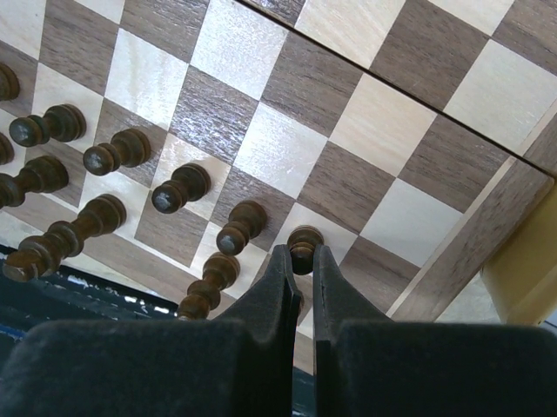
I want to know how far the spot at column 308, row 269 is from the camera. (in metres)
0.114
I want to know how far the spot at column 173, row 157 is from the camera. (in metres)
0.167
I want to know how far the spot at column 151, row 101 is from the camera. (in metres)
0.159
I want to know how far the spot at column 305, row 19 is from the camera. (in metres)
0.133
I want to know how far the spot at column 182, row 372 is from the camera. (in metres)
0.032
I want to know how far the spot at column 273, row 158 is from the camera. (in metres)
0.156
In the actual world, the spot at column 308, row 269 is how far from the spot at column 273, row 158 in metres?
0.058
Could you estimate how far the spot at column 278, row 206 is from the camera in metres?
0.163
